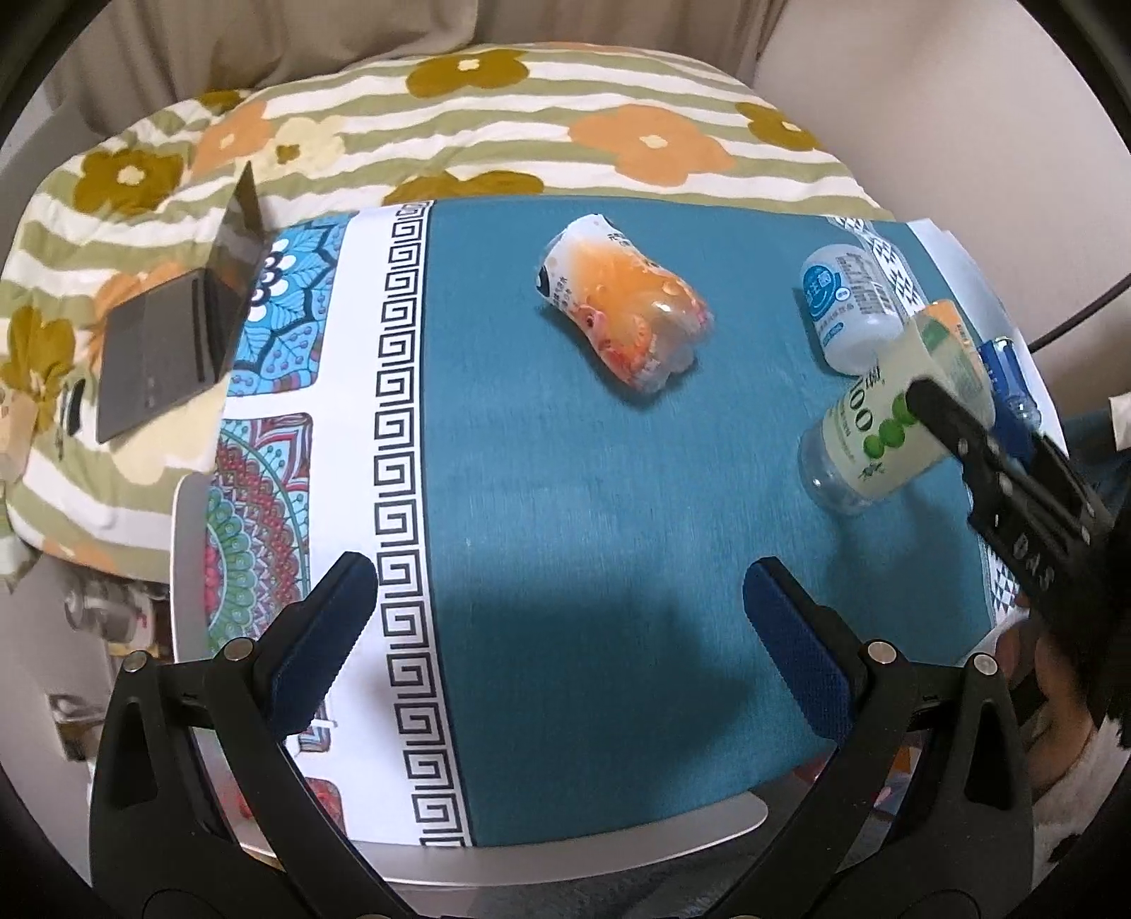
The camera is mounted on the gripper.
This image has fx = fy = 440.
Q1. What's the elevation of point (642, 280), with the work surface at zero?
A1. 2.2 inches

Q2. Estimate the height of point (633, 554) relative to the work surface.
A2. 0.0 inches

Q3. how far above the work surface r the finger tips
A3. 2.9 inches

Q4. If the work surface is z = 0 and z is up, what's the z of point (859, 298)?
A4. 2.2 inches

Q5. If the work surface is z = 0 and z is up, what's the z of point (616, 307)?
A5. 1.9 inches

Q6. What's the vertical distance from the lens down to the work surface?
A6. 8.1 inches

